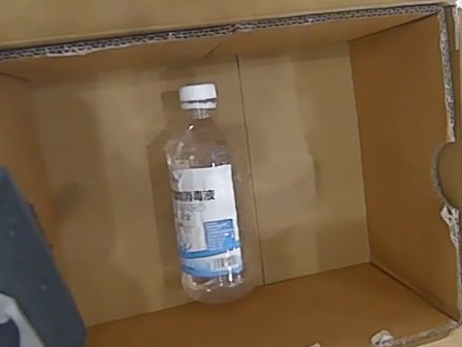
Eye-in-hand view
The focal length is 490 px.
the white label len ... 87mm
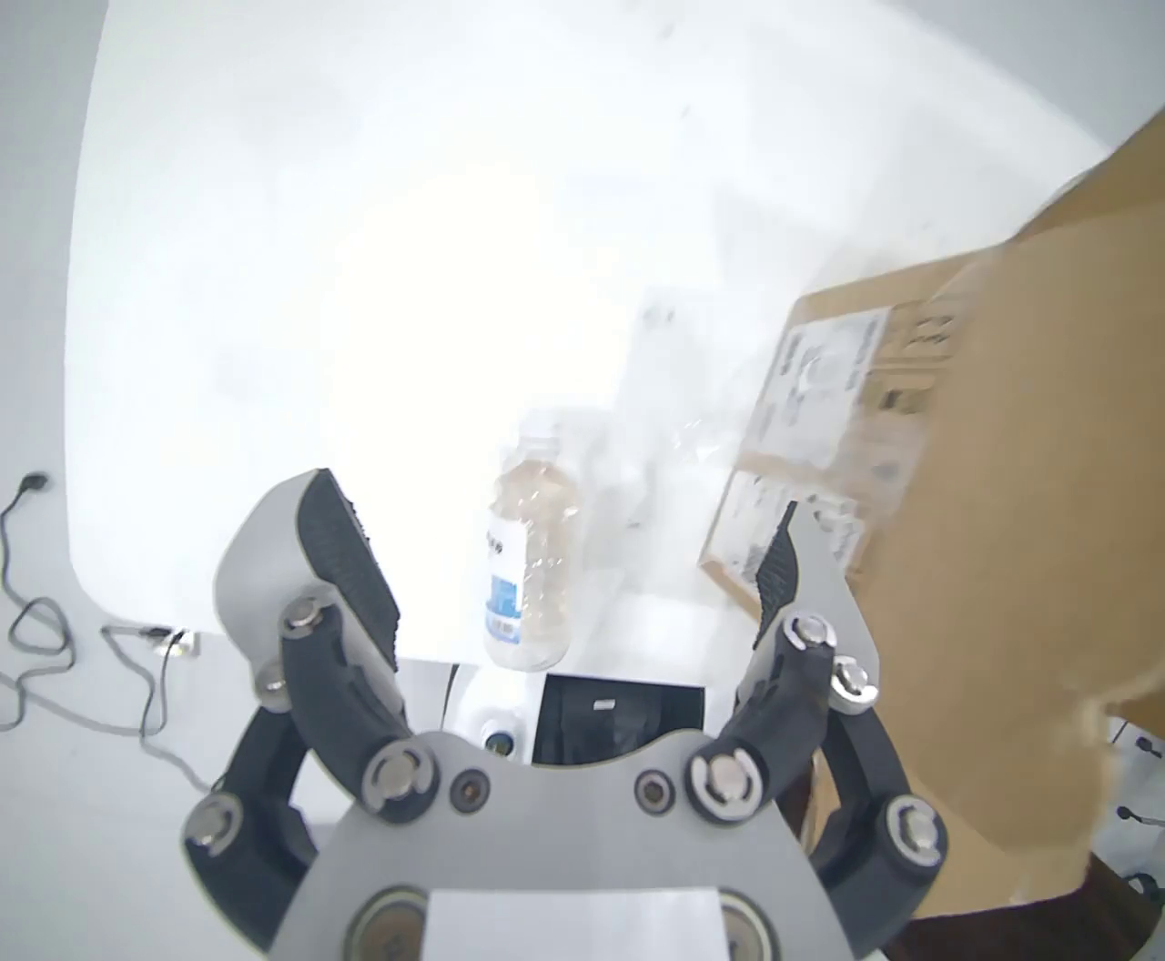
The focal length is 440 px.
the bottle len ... 190mm
